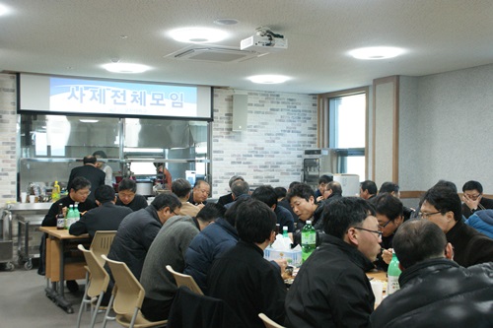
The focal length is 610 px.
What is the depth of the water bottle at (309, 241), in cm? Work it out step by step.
Opposite edges: (308, 220), (308, 257)
True size ≈ 24.3 cm
Size in pixels = 257 − 220 = 37 px
Distance from the camera = focal length × true size ÷ size in pixels = 610 × 24.3 ÷ 37 = 400.6 cm
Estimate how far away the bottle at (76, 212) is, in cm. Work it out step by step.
Opposite edges: (76, 201), (77, 221)
True size ≈ 19.7 cm
Size in pixels = √((77 − 76)² + (221 − 201)²) = 20 px
Distance from the camera = focal length × true size ÷ size in pixels = 610 × 19.7 ÷ 20 = 600.9 cm
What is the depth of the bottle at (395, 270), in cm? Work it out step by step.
Opposite edges: (393, 250), (392, 293)
True size ≈ 20.5 cm
Size in pixels = √((393 − 392)² + (293 − 250)²) = 43 px
Distance from the camera = focal length × true size ÷ size in pixels = 610 × 20.5 ÷ 43 = 290.8 cm
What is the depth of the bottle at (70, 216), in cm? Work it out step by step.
Opposite edges: (70, 204), (69, 228)
True size ≈ 24.7 cm
Size in pixels = √((70 − 69)² + (228 − 204)²) = 24 px
Distance from the camera = focal length × true size ÷ size in pixels = 610 × 24.7 ÷ 24 = 627.8 cm
